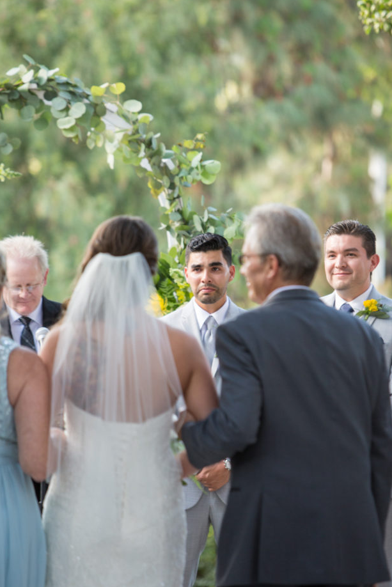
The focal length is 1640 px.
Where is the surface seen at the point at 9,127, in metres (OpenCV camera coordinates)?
(-2.77, -2.47, 24.40)

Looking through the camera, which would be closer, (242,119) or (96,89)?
(96,89)

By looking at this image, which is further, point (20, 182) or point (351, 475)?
point (20, 182)

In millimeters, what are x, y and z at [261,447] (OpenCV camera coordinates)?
(210, 493, 5242)

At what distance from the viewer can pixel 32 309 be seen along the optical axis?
28.8 ft

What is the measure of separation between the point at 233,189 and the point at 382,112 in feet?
22.3

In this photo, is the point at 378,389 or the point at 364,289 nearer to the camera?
the point at 378,389

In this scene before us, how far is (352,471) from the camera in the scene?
5.22 m

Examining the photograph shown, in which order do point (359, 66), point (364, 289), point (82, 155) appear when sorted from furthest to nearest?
point (359, 66) > point (82, 155) > point (364, 289)

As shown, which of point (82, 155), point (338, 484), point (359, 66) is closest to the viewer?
point (338, 484)

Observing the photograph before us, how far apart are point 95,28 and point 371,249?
15.6 meters

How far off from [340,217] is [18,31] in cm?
969

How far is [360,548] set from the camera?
5.17 meters

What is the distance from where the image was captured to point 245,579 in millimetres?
5143

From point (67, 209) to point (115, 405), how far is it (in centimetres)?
1863

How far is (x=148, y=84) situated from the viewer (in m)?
24.3

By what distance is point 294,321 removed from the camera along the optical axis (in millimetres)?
5326

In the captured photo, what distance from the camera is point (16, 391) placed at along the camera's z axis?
564 cm

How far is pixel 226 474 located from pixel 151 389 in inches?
88.3

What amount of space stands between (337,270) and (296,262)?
3255 mm

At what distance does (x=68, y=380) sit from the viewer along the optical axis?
5.69m

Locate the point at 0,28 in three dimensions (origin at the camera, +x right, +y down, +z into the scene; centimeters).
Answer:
(-286, -388, 2401)

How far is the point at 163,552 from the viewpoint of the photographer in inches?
229
